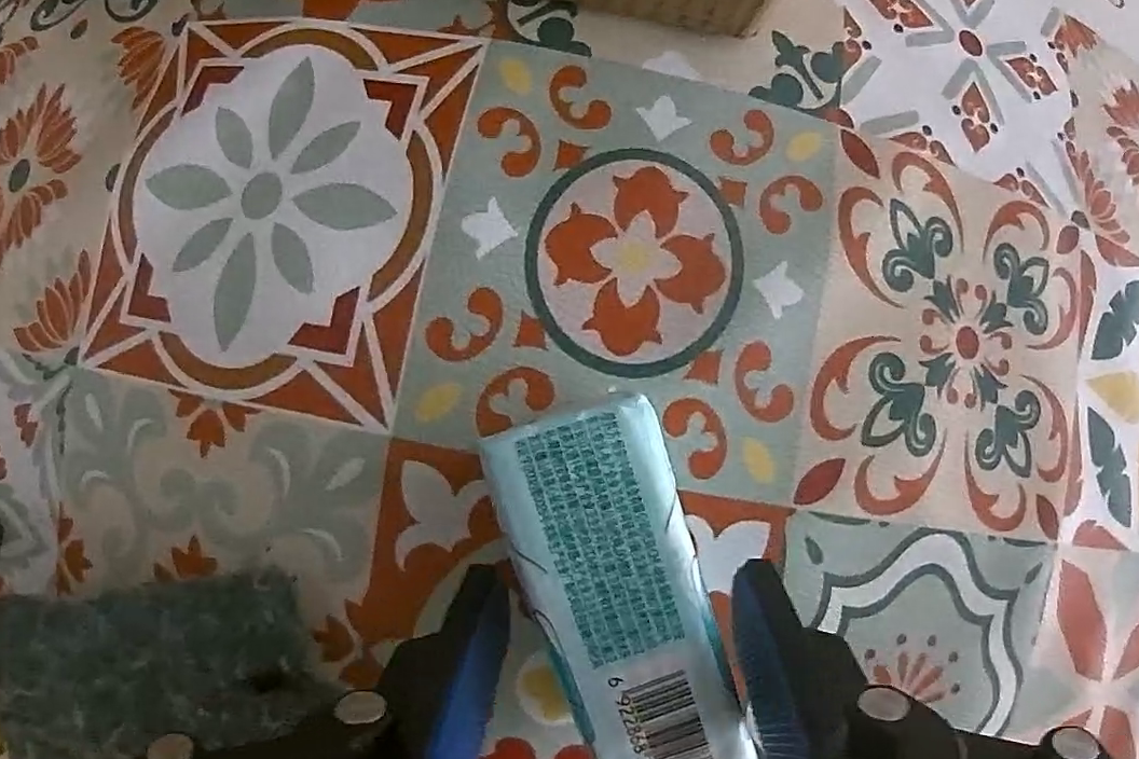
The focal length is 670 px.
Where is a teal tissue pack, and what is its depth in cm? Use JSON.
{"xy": [586, 491], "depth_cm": 9.4}
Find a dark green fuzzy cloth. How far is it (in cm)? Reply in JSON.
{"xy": [208, 656], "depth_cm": 11.4}
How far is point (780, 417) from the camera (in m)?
0.15
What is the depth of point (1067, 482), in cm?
16.6
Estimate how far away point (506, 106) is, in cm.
14.7
